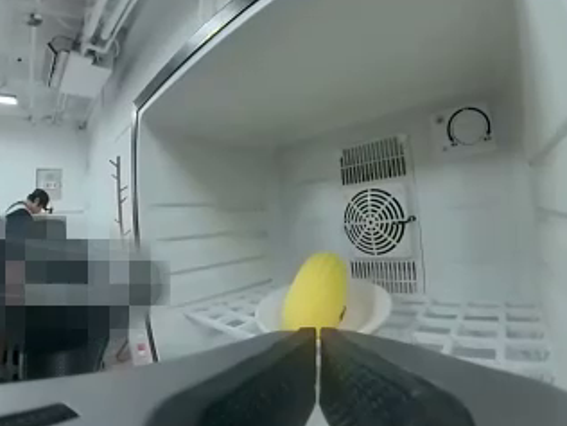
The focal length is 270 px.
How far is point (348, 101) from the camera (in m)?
0.290
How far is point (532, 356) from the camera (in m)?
0.128
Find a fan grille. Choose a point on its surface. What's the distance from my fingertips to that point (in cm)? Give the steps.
Where the fingertips would meet: pixel (303, 325), depth ~ 10.7 cm
Fan grille: pixel (377, 218), depth ~ 31.4 cm
Ahead = object depth - fingertip depth = 31.4 - 10.7 = 20.7 cm
Right of the fingertips ~ 7.4 cm
Down from the fingertips ~ -2.8 cm
Total distance = sqrt(ahead**2 + right**2 + down**2) = sqrt(20.7**2 + 7.4**2 + (-2.8)**2) = 22.2 cm
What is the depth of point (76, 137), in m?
3.318
